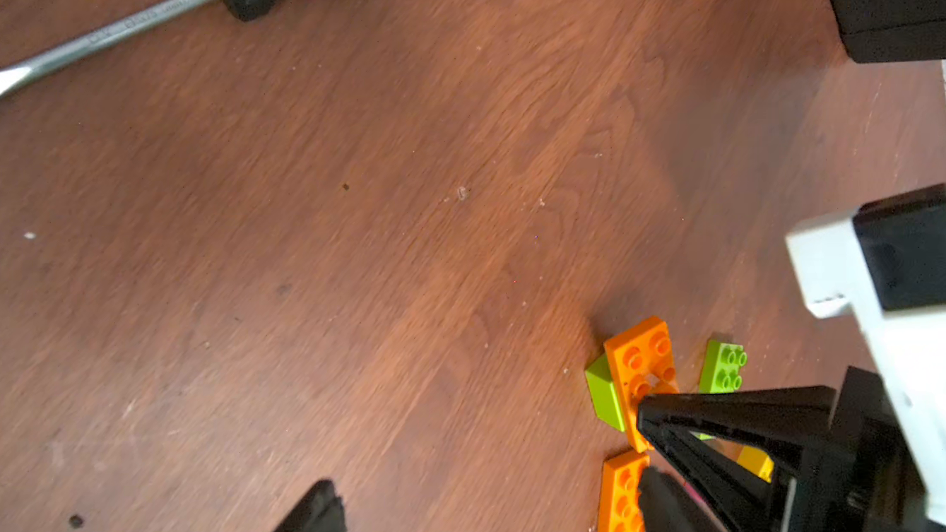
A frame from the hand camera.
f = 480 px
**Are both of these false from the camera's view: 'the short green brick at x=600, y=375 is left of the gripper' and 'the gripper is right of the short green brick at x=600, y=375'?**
Yes

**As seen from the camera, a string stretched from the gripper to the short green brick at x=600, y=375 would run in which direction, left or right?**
Right

